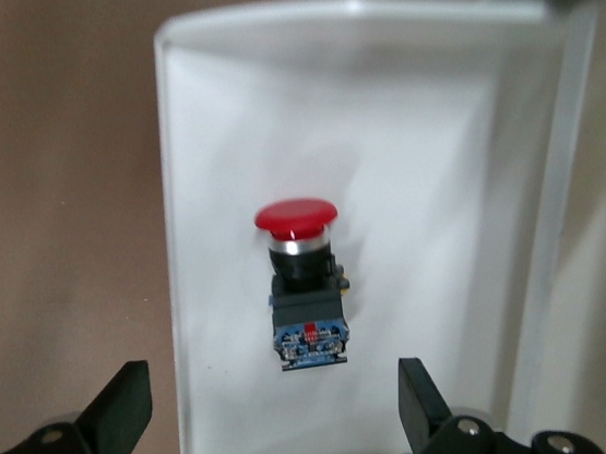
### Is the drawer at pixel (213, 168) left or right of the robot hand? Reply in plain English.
Measured against the claw, the drawer at pixel (213, 168) lies left.

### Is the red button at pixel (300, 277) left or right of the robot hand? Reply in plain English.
Measured against the claw, the red button at pixel (300, 277) lies right.

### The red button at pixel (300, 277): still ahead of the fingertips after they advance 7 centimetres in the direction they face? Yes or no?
yes

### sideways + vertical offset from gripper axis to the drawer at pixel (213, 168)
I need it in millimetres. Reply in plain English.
To line the gripper up with the drawer at pixel (213, 168) in its own frame, it should move 45 millimetres to the left and 76 millimetres up.

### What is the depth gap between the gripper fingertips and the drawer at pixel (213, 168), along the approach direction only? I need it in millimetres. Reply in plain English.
The remaining forward travel before the fingers are even with the drawer at pixel (213, 168) is 115 millimetres.

